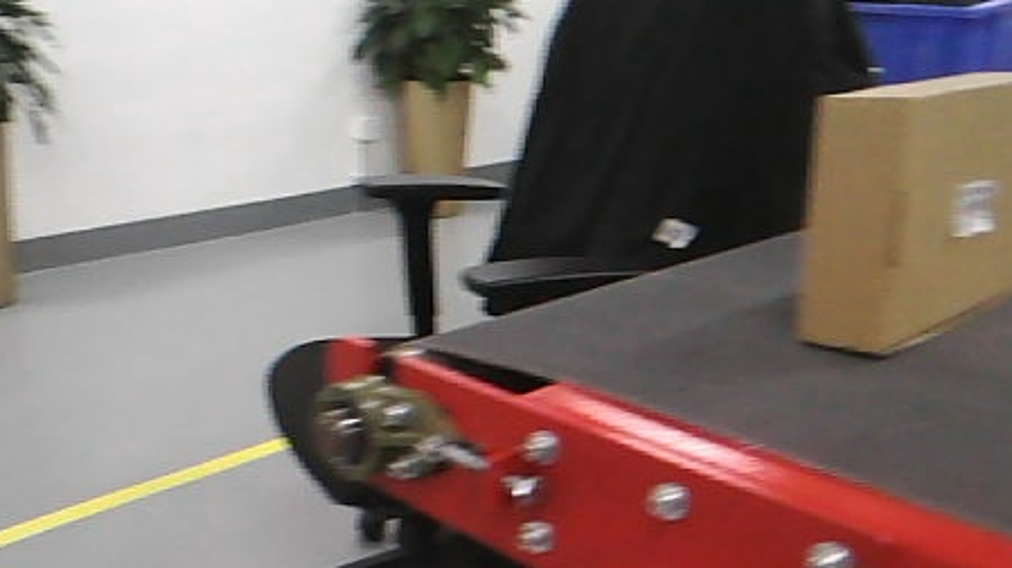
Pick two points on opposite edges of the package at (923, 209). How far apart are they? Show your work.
True size ≈ 17.8 cm
Endpoints: (908, 347), (938, 80)
Size in pixels = √((938 − 908)² + (347 − 80)²) = 269 px
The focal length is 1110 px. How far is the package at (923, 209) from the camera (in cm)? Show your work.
Depth = focal length × true size ÷ size in pixels = 1110 × 17.8 ÷ 269 = 73.4 cm
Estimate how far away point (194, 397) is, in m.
2.807
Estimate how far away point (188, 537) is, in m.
2.131
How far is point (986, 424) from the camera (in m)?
0.609
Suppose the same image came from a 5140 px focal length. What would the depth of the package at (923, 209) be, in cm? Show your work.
Depth = focal length × true size ÷ size in pixels = 5140 × 17.8 ÷ 269 = 340.1 cm
